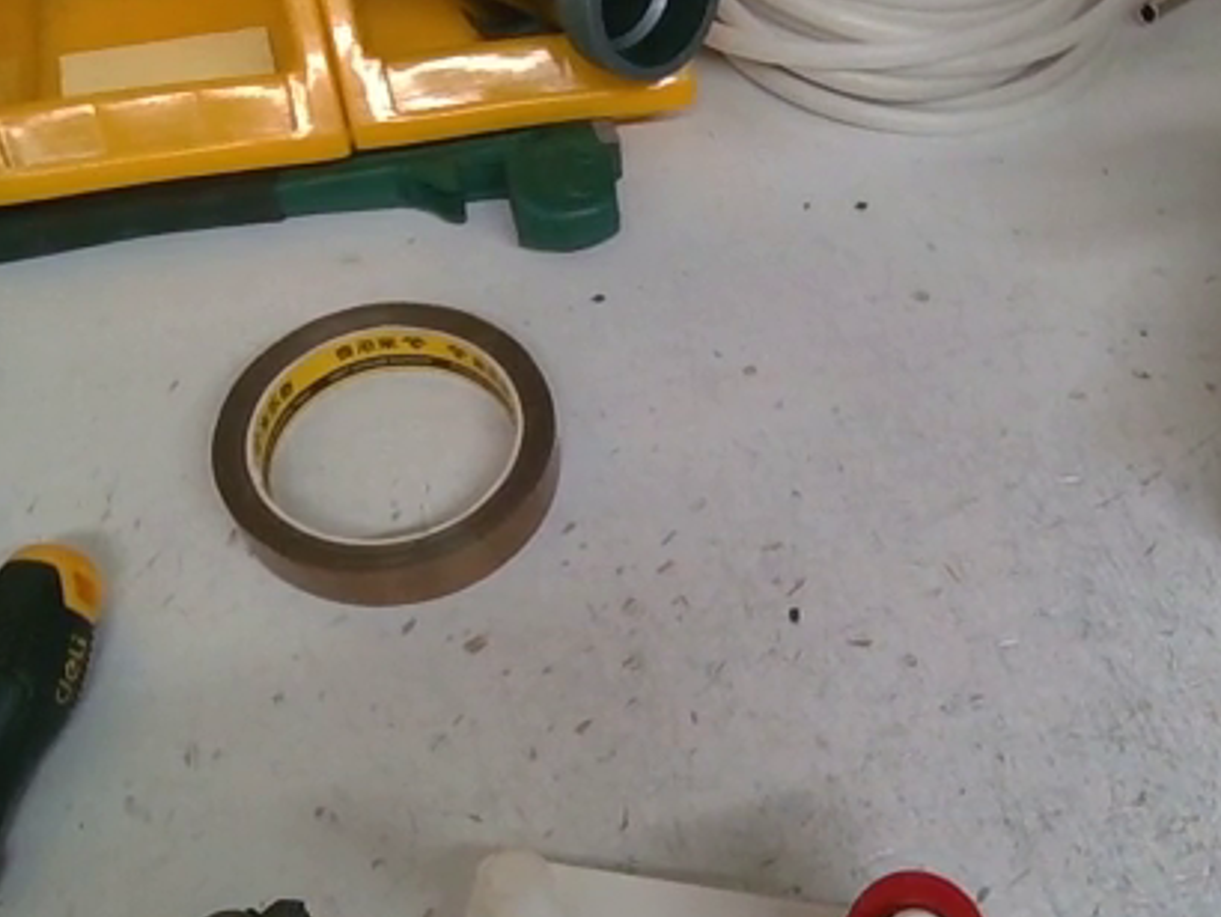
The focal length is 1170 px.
The tape roll at (421, 564): how wide? A rough figure will do.
Answer:
About 100 millimetres.
So how far is the tape roll at (421, 564) from the screwdriver at (19, 662)? A rough figure will do.
Answer:
About 101 millimetres.
